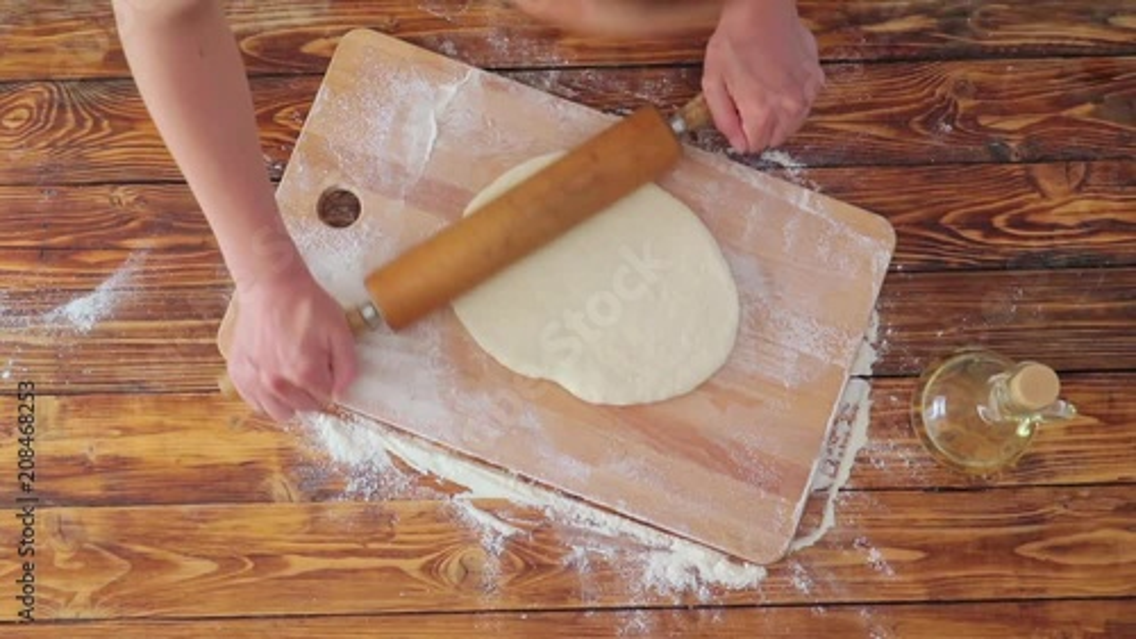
[request] Give me the range from the camera to the glass oil bottle.
A. 1190 millimeters
B. 784 millimeters
[reply] A. 1190 millimeters
[request] Depth reading at the rolling pin?
A. 2336 millimeters
B. 1163 millimeters
C. 579 millimeters
D. 4691 millimeters
[reply] B. 1163 millimeters
[request] What's the distance between the wooden cutting board at (544,428) and the round dough at (612,301)?
A. 98 millimeters
B. 351 millimeters
C. 186 millimeters
[reply] A. 98 millimeters
[request] How much is the distance from the glass oil bottle at (984,410) to the surface at (505,405)?
A. 150 millimeters
B. 1538 millimeters
C. 708 millimeters
D. 326 millimeters
[reply] D. 326 millimeters
[request] Say the depth of the round dough at (612,301).
A. 1195 millimeters
B. 673 millimeters
[reply] A. 1195 millimeters
[request] how far between the rolling pin at (523,219) and the surface at (664,483)
A. 203 millimeters
B. 398 millimeters
[reply] A. 203 millimeters
[request] Compute the depth of the wooden cutting board in camera coordinates.
A. 1190 millimeters
B. 332 millimeters
C. 628 millimeters
D. 175 millimeters
[reply] A. 1190 millimeters
